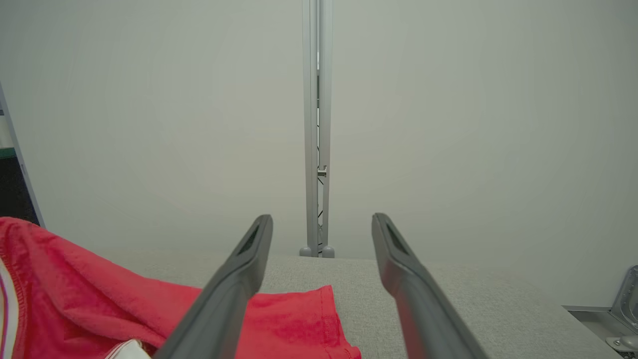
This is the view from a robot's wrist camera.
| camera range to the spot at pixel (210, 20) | 0.608 m. |
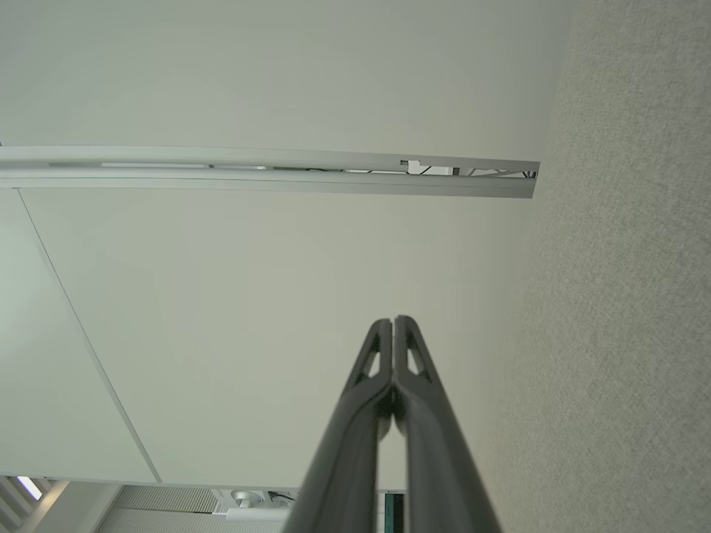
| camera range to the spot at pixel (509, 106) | 0.602 m. |
